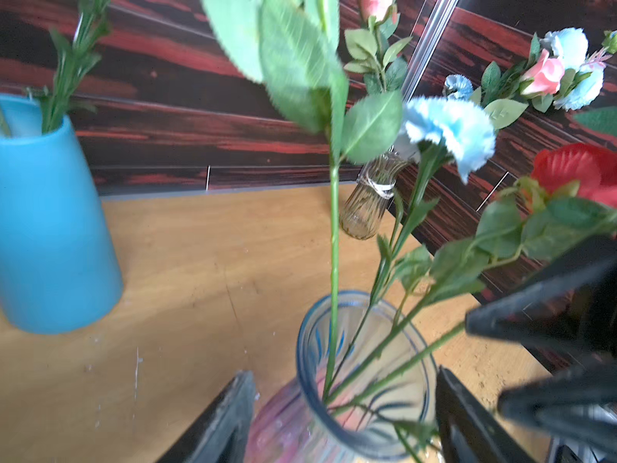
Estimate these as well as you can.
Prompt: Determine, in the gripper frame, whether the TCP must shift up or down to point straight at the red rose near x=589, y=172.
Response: up

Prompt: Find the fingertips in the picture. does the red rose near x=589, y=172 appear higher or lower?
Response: higher

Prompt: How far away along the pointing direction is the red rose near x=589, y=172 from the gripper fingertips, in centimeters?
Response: about 11.6 centimeters

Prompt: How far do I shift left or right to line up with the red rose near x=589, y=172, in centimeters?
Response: right by 17.3 centimeters

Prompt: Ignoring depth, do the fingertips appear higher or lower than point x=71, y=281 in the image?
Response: lower

